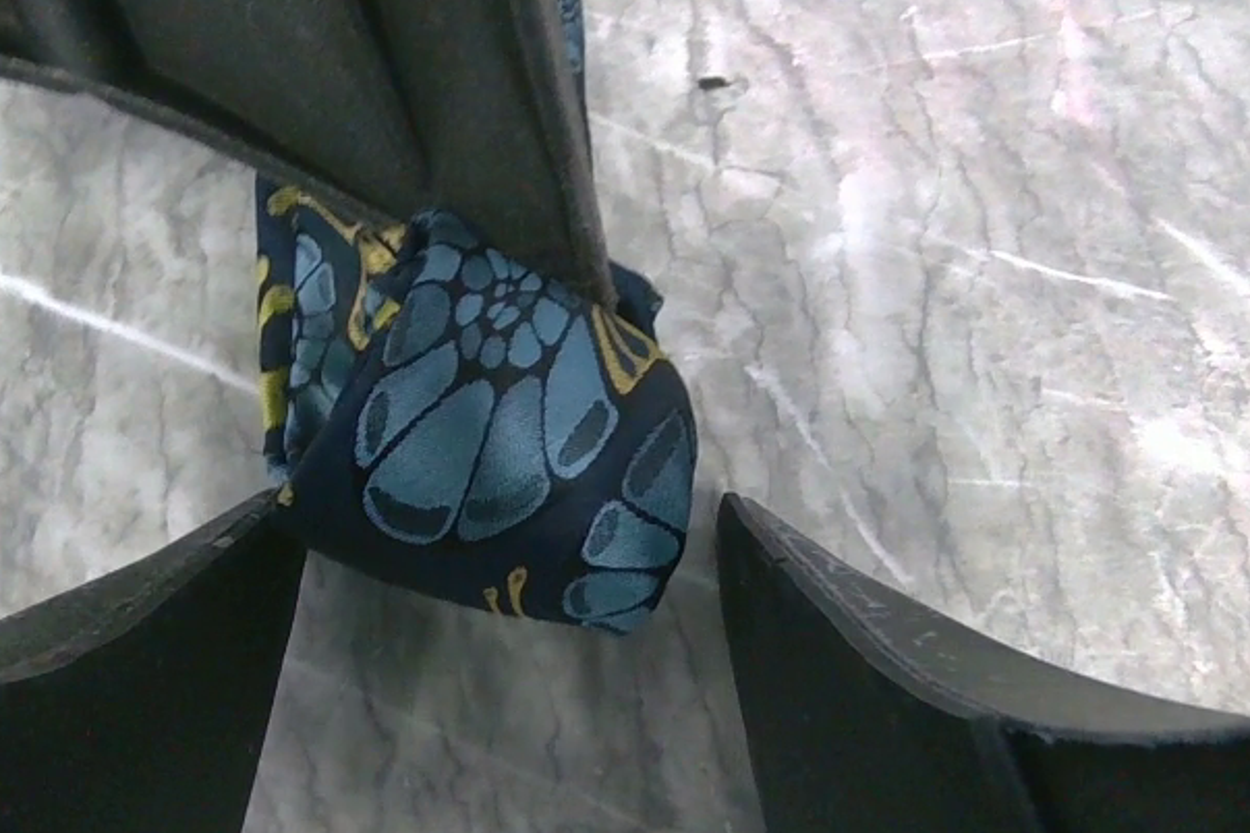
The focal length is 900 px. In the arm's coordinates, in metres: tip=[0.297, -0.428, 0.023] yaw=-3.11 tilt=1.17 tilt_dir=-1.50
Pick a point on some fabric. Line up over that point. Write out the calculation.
Fabric: at (479, 423)
Going straight down, the gripper lands at: (510, 514)
Offset right in the picture ~ -0.001 m
Offset up in the picture ~ 0.008 m
Picture right, in the arm's axes = (cos(yaw), sin(yaw)) = (cos(-3.11), sin(-3.11)) = (-1.000, -0.032)
Picture up, in the arm's axes = (-sin(yaw), cos(yaw)) = (0.032, -1.000)
Move = offset right * picture right + offset up * picture up = -0.001 * (-1.000, -0.032) + 0.008 * (0.032, -1.000) = (0.001, -0.008) m
Goal = tip + move = (0.297, -0.428) + (0.001, -0.008) = (0.298, -0.436) m
Length of the move = sqrt(0.001**2 + (-0.008)**2) = 0.008 m
Lined up before moving (within 0.02 m)? 0.008 < 0.02, so yes
